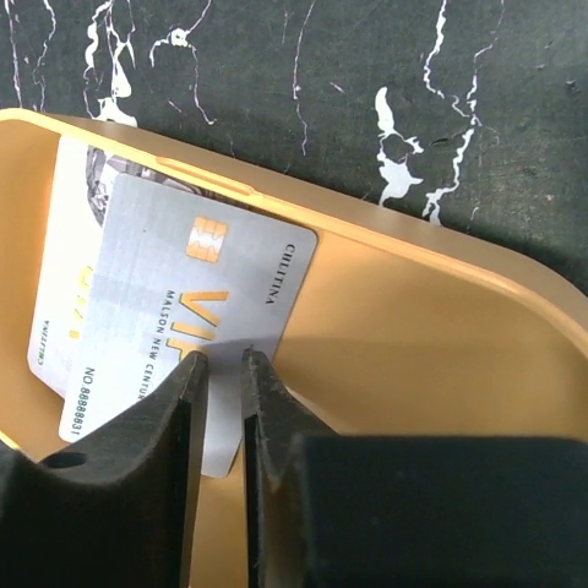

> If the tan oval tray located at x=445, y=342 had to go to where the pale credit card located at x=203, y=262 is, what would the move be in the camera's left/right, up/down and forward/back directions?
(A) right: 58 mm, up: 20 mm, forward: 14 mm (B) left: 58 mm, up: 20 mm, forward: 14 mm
B
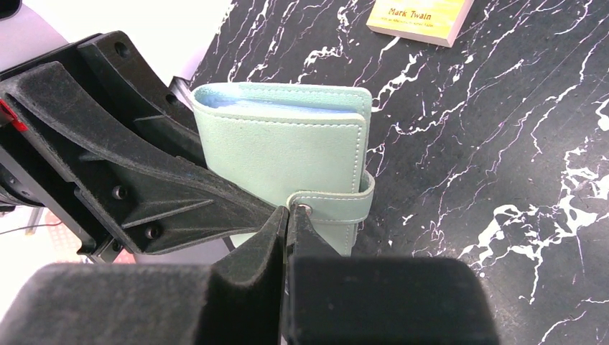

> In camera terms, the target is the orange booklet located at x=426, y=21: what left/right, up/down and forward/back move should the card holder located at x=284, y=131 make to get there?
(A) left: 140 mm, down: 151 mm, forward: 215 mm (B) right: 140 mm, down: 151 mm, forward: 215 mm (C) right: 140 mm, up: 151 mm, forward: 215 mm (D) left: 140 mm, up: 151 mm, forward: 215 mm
C
